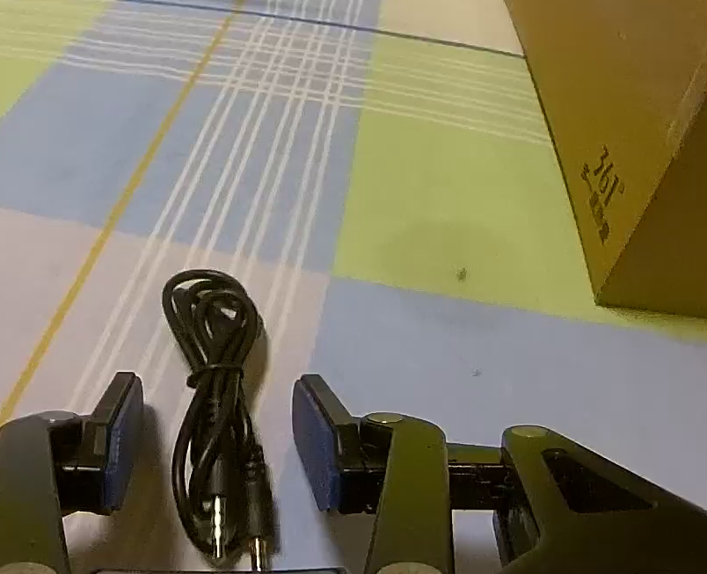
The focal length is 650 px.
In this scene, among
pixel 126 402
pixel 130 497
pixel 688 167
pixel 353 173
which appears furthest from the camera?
pixel 353 173

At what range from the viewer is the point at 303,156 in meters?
0.249

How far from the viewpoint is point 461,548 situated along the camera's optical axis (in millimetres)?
146

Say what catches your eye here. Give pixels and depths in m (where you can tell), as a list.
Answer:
- coiled black audio cable [214,328]
- open cardboard box [658,47]: 0.179 m

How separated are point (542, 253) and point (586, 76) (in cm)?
7.3

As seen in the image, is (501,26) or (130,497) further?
(501,26)

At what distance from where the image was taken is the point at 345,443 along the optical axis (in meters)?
0.105

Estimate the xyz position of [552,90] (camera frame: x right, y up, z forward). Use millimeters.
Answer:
(93, 86, 281)

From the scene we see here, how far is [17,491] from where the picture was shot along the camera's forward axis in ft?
0.228

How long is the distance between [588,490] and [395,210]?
16.1 cm

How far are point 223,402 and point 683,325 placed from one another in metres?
0.169

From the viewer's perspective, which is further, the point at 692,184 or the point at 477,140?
the point at 477,140

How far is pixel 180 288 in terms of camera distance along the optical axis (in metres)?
0.181

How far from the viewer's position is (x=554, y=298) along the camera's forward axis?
22.0 cm

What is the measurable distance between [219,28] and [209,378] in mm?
218

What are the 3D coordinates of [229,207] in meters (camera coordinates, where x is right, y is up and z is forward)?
(-0.042, 0.027, 0.224)

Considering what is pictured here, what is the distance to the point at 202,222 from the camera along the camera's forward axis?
21.7 centimetres

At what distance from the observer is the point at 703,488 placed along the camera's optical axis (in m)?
0.179
